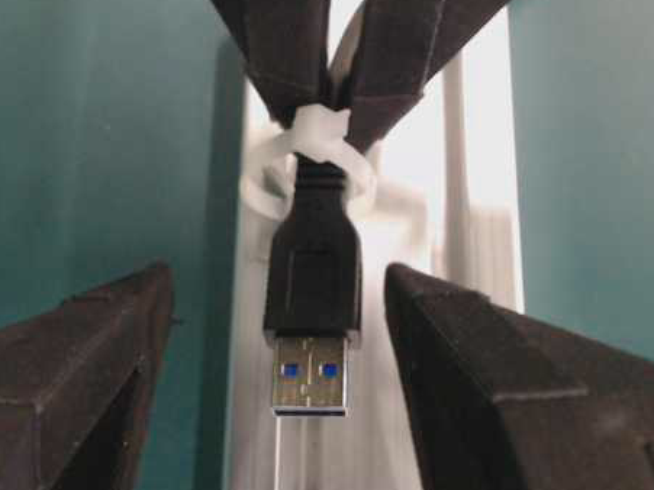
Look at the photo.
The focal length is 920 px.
Seen from the camera, pixel (61,189) lies at a depth of 223 millimetres.
The camera's distance to pixel (195,441) comes out to 202 millimetres.
Comparing pixel (651,97) and pixel (512,329), the smaller distance from the camera belongs to pixel (512,329).
